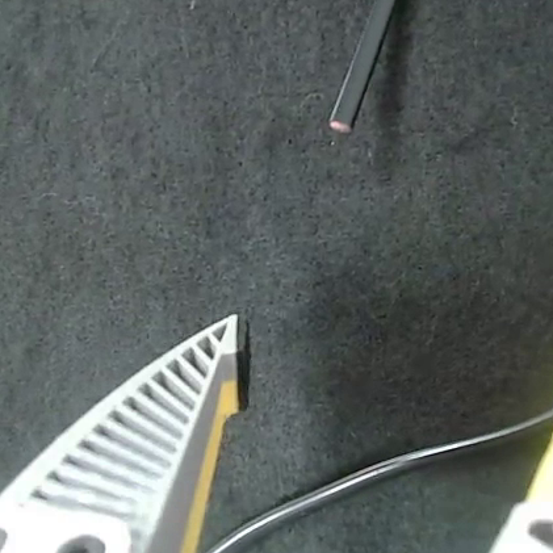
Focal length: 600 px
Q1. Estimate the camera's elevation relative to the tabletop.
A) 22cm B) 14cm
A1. B

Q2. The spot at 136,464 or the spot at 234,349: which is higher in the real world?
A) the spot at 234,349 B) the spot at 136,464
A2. B

